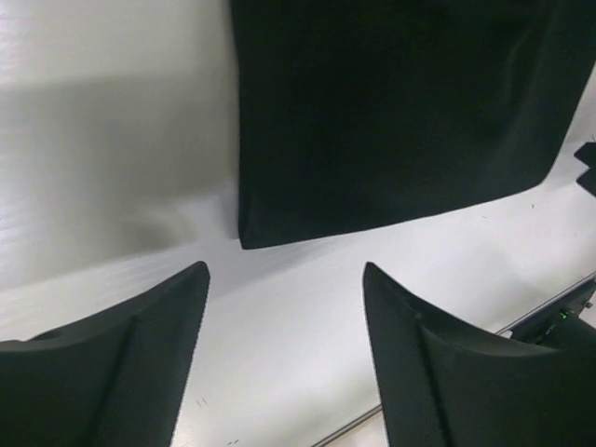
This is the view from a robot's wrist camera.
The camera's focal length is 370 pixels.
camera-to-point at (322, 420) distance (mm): 324
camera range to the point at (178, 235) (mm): 155
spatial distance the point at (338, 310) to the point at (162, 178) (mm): 151
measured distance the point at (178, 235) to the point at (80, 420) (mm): 95
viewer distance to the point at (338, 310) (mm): 244
